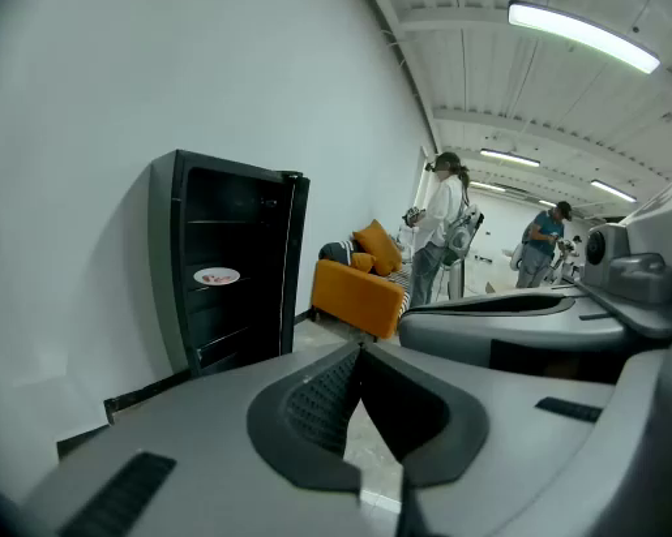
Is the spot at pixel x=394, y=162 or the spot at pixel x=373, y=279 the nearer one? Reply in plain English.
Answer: the spot at pixel x=373, y=279
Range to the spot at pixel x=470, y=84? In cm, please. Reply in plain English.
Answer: Roughly 154 cm.
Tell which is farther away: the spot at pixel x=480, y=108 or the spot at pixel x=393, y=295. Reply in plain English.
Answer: The spot at pixel x=480, y=108, by depth.
